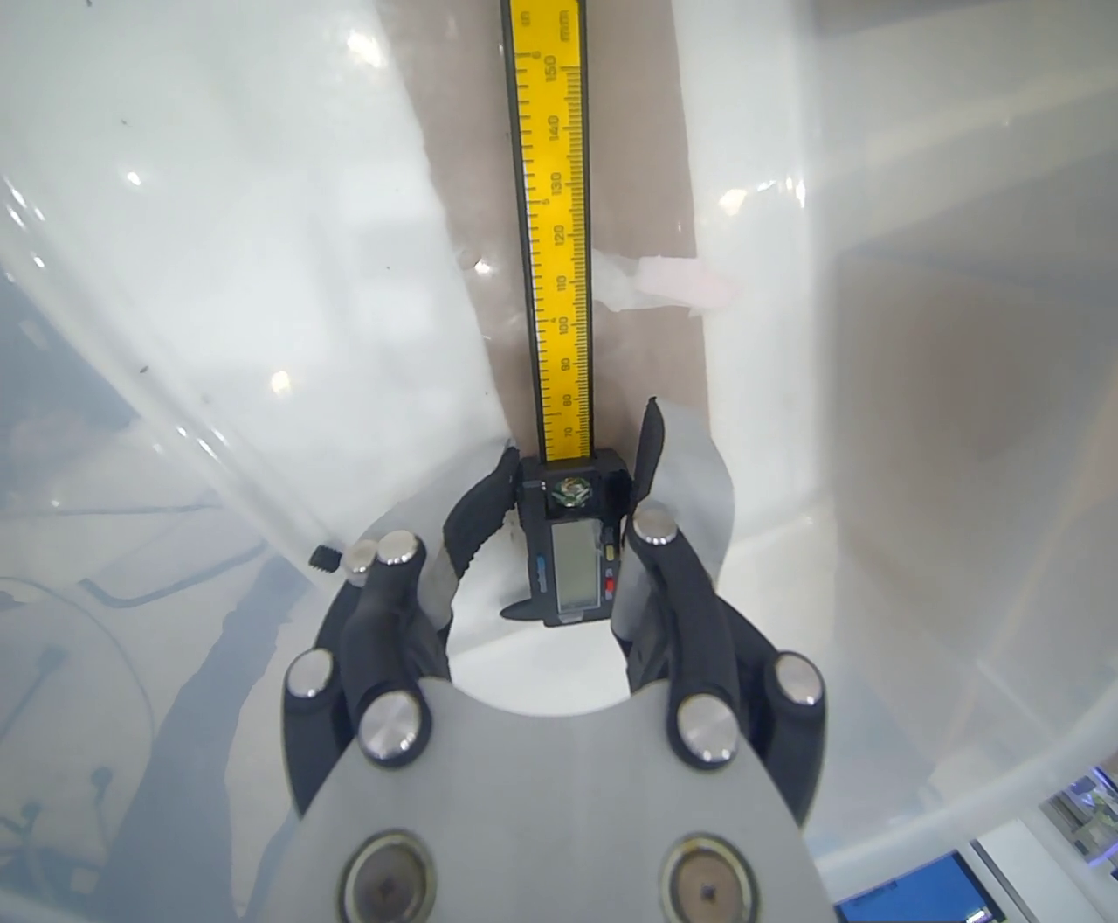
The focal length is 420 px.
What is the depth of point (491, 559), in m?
0.143
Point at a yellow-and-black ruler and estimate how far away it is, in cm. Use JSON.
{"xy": [545, 33], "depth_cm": 7.0}
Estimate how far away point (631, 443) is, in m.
0.128
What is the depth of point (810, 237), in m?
0.107
